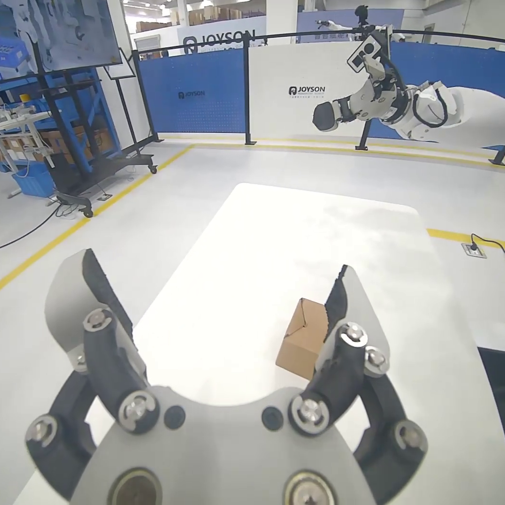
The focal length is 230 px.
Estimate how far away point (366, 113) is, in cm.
42.1
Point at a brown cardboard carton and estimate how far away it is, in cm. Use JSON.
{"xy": [306, 334], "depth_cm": 32.4}
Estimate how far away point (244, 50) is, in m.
2.486
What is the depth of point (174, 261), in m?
1.471
